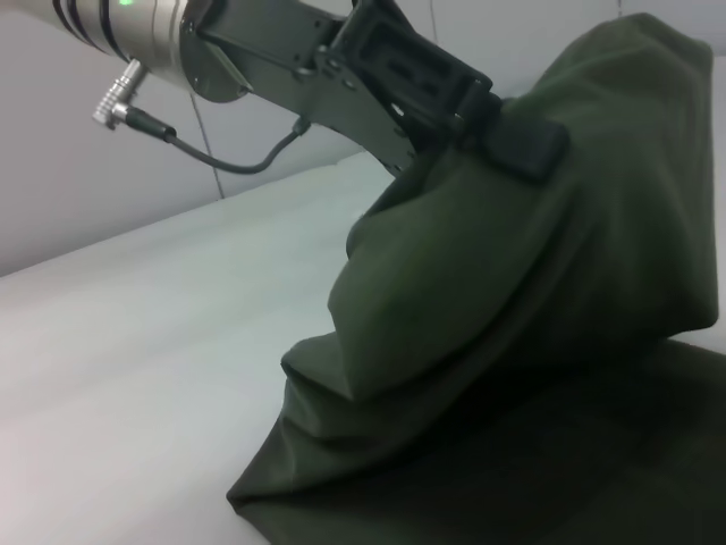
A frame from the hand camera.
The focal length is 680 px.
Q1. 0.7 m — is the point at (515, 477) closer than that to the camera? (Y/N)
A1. Y

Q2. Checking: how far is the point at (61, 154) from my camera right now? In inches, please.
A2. 32.0 in

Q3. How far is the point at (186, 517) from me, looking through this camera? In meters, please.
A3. 0.354 m

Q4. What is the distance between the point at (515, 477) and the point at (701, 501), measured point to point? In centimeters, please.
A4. 7.9 cm

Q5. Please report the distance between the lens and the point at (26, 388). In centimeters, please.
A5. 52.6 cm

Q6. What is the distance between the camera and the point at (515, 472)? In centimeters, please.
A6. 33.0 cm

